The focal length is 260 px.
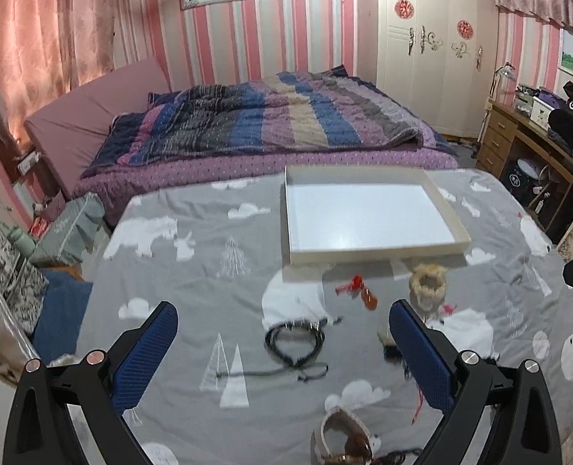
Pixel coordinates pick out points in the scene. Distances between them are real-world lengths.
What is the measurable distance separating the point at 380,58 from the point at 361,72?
46.9cm

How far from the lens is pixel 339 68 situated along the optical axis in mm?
2424

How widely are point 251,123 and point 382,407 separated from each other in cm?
142.2

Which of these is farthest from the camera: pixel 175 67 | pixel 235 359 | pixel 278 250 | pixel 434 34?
pixel 175 67

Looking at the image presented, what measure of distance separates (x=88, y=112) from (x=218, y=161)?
1.082 meters

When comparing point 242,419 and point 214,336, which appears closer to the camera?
point 242,419

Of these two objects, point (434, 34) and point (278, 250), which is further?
point (434, 34)

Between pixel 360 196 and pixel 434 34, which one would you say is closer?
pixel 360 196

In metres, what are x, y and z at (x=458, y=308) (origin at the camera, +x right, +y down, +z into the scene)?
(0.265, 0.117, 0.323)

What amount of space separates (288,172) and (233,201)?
0.131 metres

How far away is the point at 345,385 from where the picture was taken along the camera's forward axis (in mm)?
264

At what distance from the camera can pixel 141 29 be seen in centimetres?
180.0

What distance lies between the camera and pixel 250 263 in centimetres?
40.0

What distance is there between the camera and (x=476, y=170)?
60.3cm

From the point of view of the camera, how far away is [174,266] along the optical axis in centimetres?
39.5

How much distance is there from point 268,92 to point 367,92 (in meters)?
0.810

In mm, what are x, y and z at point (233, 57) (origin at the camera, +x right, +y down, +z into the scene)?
(-563, -1907, 2311)

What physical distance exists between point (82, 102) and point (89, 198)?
0.733 meters

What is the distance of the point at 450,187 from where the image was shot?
1.769ft

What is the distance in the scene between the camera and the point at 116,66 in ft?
5.108

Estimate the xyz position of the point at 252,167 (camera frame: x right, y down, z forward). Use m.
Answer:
(-0.155, -0.297, 1.151)

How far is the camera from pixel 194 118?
1.540 meters

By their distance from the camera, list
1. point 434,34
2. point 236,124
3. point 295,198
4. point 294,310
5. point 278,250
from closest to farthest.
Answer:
point 294,310 < point 278,250 < point 295,198 < point 236,124 < point 434,34
